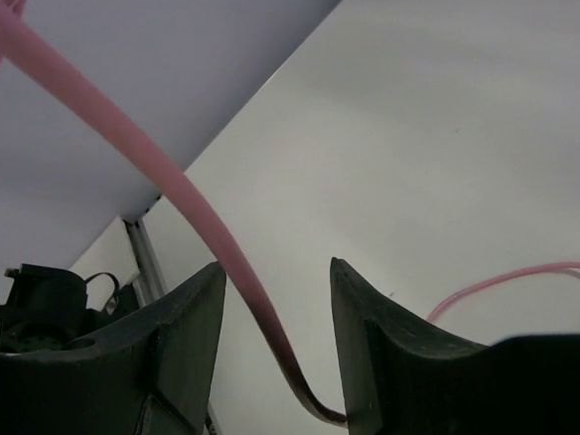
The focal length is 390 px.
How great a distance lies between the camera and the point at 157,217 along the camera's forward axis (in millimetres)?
613

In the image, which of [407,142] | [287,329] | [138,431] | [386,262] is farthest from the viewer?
[407,142]

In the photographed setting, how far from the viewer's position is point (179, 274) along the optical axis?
496 mm

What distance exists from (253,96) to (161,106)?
0.153 meters

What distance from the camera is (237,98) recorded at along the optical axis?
69.3 centimetres

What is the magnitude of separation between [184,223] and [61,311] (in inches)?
7.96

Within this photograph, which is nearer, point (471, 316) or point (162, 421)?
point (162, 421)

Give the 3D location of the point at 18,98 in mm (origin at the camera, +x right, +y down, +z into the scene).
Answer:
(-384, -168, 550)

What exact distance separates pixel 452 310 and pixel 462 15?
0.342m

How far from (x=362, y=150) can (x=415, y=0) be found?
244mm

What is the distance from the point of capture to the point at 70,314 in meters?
0.397

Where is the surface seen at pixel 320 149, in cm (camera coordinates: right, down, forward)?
(3.5, -8.0, 46.1)

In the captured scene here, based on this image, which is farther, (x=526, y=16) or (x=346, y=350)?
(x=526, y=16)

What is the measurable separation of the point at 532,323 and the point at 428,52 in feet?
1.044

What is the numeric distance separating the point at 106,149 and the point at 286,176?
1.118ft

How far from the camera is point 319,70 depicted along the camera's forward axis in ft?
1.828

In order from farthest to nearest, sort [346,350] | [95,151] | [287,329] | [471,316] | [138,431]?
[95,151], [287,329], [471,316], [346,350], [138,431]

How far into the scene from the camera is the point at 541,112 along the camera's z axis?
315 mm

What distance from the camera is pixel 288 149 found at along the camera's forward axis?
0.500 meters

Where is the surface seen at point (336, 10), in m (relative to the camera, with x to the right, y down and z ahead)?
(0.074, -0.331, 0.625)

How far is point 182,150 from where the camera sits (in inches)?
27.24

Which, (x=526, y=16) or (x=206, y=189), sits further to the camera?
(x=206, y=189)

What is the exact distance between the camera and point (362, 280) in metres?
0.120
